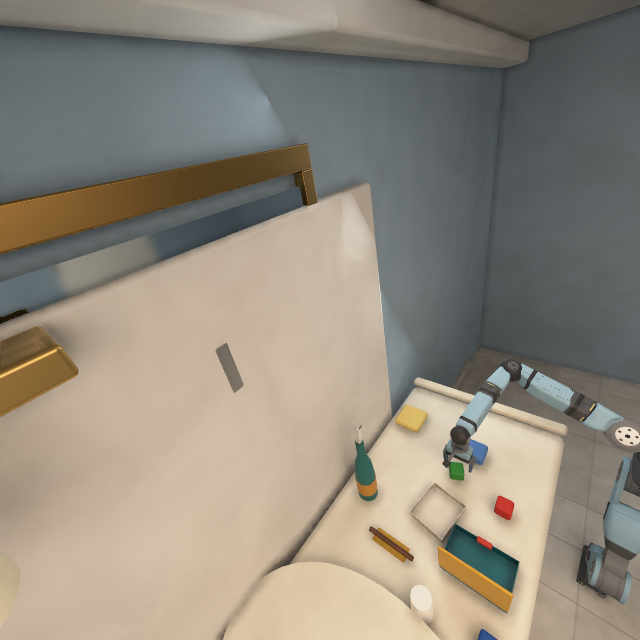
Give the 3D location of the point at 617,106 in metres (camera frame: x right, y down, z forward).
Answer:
(1.981, -1.422, 2.028)

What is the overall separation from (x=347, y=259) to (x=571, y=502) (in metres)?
2.305

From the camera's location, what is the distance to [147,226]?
66.8cm

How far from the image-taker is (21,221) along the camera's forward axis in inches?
19.36

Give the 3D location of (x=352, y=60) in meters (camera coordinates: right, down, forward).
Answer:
(0.112, -0.895, 1.050)

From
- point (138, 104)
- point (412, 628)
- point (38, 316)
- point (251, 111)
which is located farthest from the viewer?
point (412, 628)

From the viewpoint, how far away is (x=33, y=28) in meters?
0.488

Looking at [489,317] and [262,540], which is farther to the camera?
[489,317]

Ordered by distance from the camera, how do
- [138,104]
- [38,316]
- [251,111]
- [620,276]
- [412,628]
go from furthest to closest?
[620,276] > [412,628] > [251,111] > [138,104] > [38,316]

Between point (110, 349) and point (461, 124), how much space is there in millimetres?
2212

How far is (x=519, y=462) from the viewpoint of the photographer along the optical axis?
1396mm

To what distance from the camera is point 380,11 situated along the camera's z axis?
2.906 ft

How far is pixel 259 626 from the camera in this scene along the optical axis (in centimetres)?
103.9

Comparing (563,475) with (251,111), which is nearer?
(251,111)

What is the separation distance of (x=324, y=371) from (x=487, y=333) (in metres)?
2.866

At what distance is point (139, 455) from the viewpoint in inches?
27.68

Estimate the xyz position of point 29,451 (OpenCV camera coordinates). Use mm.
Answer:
(-524, 237, 549)

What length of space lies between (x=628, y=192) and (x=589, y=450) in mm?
1914

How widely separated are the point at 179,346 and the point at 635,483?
190.4cm

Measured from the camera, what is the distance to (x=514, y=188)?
2.596 m

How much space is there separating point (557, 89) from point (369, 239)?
2.169 metres

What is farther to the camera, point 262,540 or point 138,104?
point 262,540

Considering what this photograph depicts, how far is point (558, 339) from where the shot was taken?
2958mm
